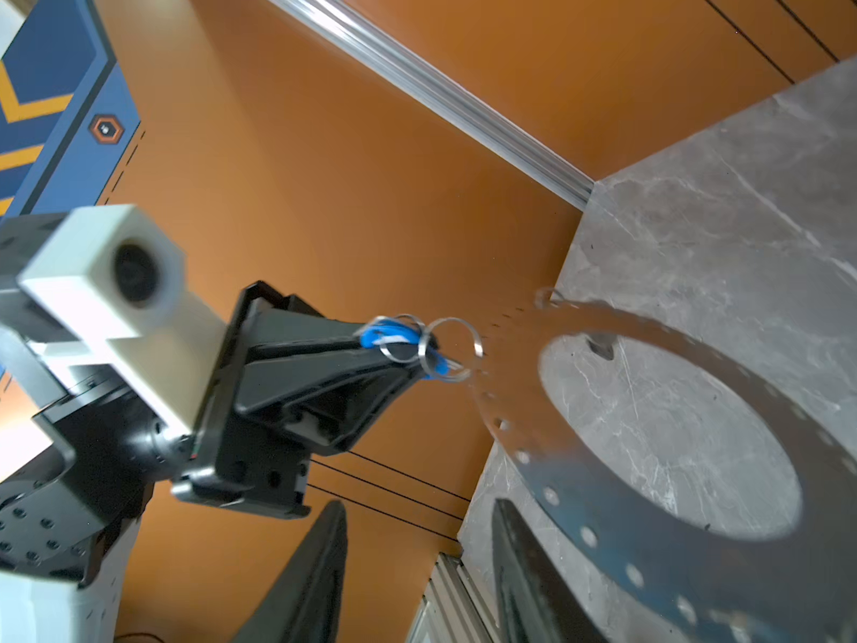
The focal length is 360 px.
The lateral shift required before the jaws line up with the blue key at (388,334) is 1 centimetre to the left.
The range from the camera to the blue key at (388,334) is 14 centimetres.
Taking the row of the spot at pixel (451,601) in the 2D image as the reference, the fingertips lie above it.
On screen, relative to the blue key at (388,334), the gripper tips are lower.
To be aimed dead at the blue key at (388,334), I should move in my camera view up.
